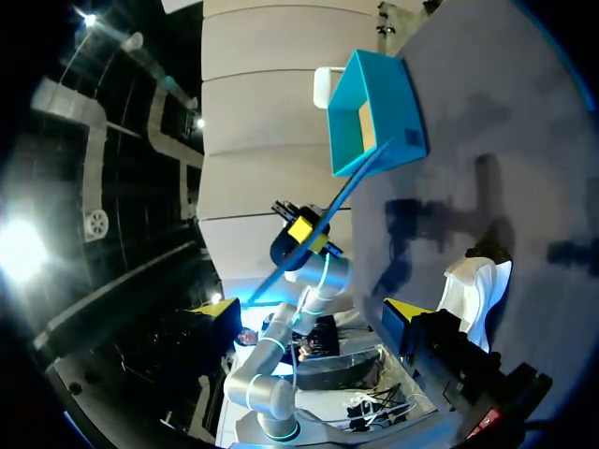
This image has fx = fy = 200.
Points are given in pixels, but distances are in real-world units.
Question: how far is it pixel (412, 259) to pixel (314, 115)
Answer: around 5.6 feet

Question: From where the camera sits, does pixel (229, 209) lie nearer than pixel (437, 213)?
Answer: no

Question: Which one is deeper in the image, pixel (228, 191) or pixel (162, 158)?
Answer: pixel (162, 158)

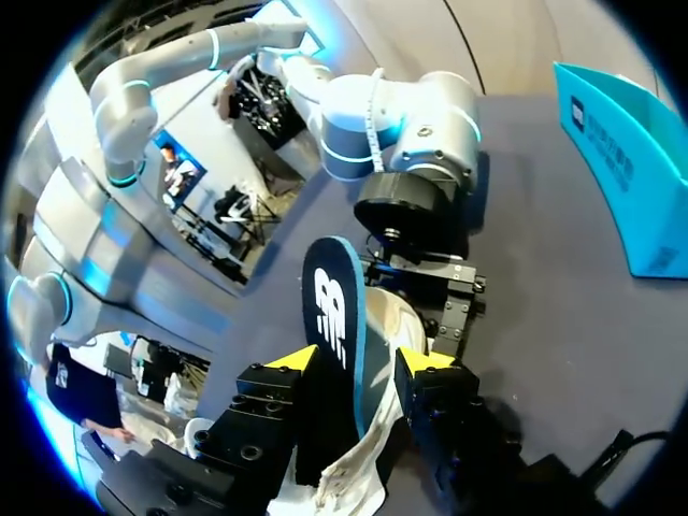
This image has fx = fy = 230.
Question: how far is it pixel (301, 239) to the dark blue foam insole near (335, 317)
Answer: around 1.1 feet

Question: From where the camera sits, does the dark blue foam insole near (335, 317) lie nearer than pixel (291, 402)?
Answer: no

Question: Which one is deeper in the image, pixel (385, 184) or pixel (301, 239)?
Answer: pixel (301, 239)

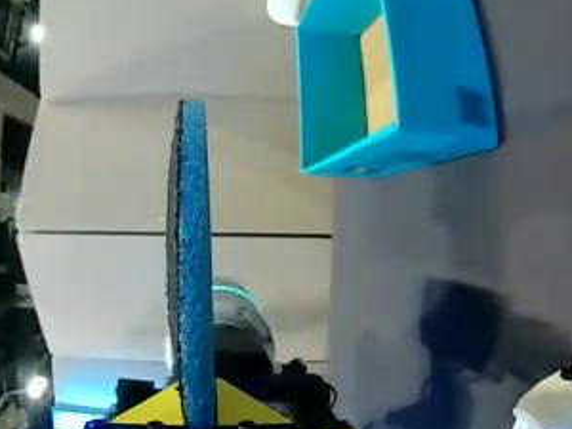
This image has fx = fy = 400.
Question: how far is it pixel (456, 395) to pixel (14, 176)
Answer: around 19.9 feet

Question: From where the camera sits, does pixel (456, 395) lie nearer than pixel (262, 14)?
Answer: yes

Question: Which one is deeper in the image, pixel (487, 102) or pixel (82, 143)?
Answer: pixel (82, 143)

